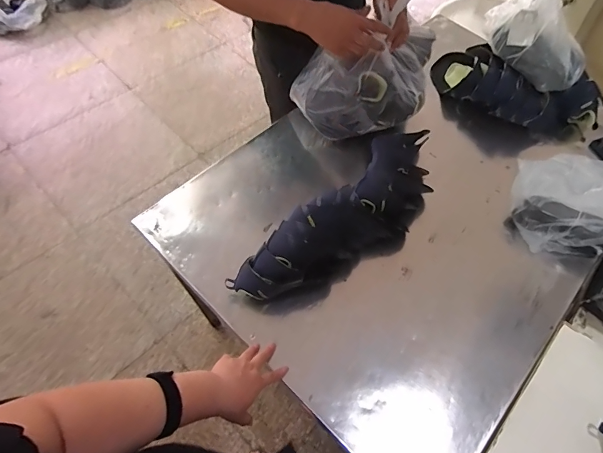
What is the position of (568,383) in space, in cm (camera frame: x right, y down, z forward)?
(49.5, 29.0, 66.6)

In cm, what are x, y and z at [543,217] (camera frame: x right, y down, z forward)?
(52.4, -2.0, 78.3)

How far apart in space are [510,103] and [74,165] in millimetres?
1762

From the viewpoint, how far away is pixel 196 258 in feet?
2.718

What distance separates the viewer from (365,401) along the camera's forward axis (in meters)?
0.669

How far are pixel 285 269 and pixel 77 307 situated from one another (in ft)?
3.916

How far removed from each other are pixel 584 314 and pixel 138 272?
4.948ft

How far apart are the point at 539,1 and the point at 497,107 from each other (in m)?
0.260

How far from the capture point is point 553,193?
875 millimetres

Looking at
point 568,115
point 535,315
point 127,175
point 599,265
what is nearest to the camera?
point 535,315

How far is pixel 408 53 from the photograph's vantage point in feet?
2.992

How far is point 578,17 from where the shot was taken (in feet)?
5.172

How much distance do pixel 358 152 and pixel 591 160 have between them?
600 mm

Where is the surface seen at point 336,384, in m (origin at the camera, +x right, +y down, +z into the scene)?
(0.065, 0.284, 0.689)

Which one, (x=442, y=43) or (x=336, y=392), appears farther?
(x=442, y=43)

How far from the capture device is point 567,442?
24.85 inches

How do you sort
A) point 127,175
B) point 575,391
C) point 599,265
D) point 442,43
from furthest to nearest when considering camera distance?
point 127,175, point 442,43, point 599,265, point 575,391

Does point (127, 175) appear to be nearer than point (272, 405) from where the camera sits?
No

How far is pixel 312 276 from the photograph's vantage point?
749 mm

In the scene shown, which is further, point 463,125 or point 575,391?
point 463,125

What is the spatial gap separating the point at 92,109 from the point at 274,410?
1.646 m

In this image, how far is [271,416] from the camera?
1.339 meters

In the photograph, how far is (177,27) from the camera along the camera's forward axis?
2.279m
